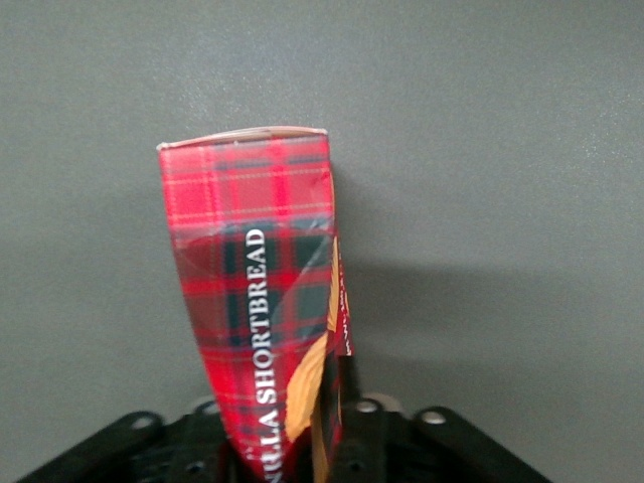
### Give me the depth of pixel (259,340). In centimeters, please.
8.6 cm

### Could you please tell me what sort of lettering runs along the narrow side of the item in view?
White capital letters

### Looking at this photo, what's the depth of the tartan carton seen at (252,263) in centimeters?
8.4 cm

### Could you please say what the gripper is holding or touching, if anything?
A red tartan shortbread box

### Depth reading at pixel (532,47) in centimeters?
18.3 cm

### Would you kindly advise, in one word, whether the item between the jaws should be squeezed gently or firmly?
Gently

